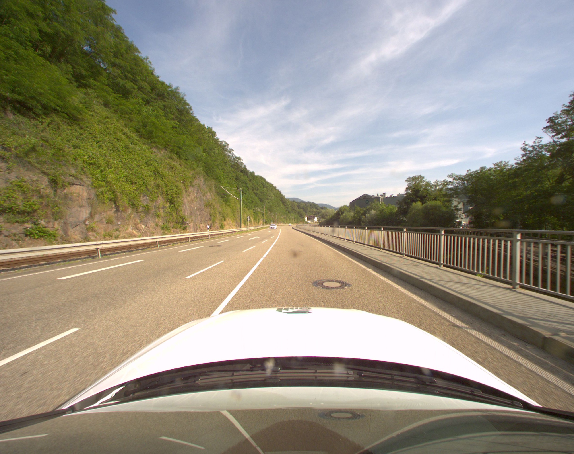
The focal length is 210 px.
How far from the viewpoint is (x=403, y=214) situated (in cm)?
5556

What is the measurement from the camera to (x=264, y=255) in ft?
33.3

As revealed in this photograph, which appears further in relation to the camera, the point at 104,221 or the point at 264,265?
the point at 104,221

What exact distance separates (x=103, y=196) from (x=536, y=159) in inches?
2210

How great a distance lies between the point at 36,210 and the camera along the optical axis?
12.8m

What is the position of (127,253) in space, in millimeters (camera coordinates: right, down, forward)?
(-8348, 1420, 10977)

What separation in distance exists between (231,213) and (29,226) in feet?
158

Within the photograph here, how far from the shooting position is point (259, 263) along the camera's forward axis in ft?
26.1

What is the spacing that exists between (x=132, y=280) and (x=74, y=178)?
15.1 meters

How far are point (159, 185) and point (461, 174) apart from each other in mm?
43305

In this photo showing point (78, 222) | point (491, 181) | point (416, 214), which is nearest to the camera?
point (78, 222)

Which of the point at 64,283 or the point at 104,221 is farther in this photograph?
the point at 104,221

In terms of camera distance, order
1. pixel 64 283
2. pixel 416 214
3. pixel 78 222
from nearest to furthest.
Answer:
pixel 64 283 → pixel 78 222 → pixel 416 214

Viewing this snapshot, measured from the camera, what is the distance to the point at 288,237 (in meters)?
21.2

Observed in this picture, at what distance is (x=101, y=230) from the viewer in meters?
17.4

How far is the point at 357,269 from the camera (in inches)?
266

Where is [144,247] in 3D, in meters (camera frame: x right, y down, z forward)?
(-8.65, 1.29, 12.65)

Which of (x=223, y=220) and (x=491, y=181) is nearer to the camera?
(x=491, y=181)

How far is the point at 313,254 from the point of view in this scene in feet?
33.1

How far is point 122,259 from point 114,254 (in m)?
1.73

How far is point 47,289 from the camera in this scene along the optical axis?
5037 millimetres

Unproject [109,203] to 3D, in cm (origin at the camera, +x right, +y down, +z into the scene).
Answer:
(-1556, -191, 1845)

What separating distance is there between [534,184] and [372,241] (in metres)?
31.5
